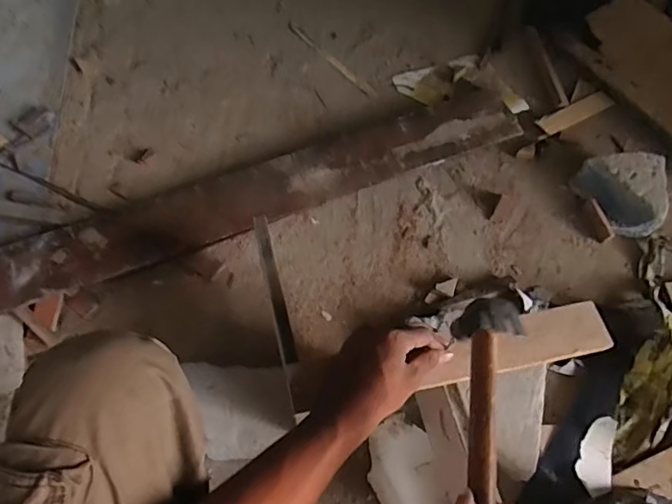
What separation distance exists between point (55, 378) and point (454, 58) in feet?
3.230

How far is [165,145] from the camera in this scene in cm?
93.1

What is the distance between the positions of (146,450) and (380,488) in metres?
0.425

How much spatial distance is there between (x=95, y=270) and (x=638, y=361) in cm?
81.6

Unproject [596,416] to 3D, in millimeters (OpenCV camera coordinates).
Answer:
(355, 226, 715)

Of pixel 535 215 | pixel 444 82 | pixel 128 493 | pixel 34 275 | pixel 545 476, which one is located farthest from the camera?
pixel 444 82

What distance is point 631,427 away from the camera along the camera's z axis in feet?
2.357

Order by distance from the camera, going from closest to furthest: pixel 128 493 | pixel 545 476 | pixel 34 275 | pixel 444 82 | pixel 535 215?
pixel 128 493 < pixel 545 476 < pixel 34 275 < pixel 535 215 < pixel 444 82

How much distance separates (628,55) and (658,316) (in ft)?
1.827

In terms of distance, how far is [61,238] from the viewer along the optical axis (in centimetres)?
77.7

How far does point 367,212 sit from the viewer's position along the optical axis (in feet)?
2.899

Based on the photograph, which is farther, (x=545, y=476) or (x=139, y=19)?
(x=139, y=19)

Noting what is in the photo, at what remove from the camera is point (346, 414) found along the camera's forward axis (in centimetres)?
43.7

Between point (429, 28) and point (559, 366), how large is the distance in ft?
2.467

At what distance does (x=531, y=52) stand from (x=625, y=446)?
75.5 cm

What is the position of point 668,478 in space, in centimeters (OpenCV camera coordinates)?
(43.7, 29.9, 69.7)

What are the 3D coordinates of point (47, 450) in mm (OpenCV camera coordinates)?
(-179, 123, 298)

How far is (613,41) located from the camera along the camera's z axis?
103.4 centimetres

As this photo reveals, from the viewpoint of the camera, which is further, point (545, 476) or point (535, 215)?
point (535, 215)

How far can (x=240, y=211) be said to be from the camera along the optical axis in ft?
2.703

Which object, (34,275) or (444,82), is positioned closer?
(34,275)

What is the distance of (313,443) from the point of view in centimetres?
40.6

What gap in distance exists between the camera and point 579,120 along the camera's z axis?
3.197ft
